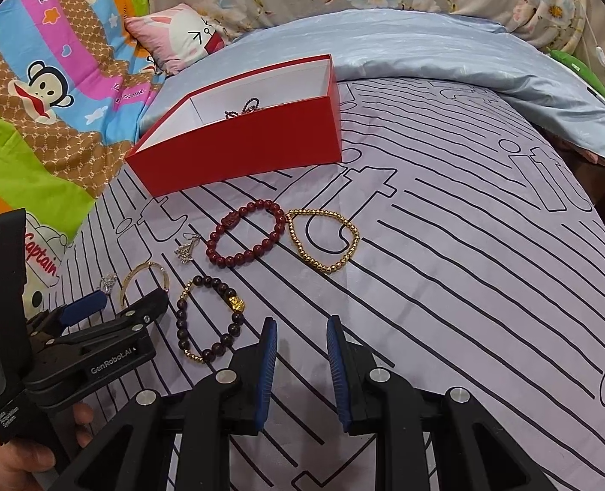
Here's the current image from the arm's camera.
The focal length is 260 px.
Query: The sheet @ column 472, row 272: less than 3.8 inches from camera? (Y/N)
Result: N
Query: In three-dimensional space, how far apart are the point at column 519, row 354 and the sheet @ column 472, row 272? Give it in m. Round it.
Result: roughly 0.06 metres
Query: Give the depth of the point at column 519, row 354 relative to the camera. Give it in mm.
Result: roughly 102 millimetres
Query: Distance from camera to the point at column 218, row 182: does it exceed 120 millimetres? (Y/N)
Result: Y
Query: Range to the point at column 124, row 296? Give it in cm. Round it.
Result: roughly 20 centimetres
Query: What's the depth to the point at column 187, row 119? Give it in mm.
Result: roughly 350 millimetres
